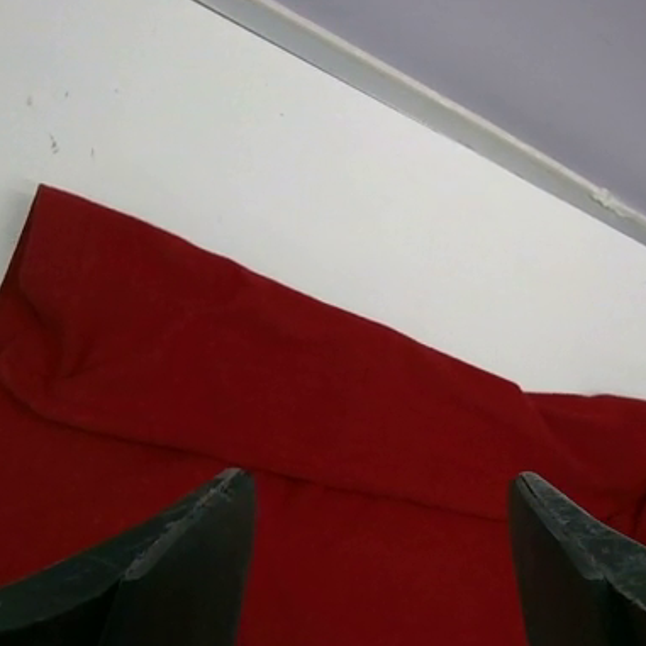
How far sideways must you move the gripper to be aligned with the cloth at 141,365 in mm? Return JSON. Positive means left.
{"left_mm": 137}

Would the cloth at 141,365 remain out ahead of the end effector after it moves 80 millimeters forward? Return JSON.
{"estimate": true}

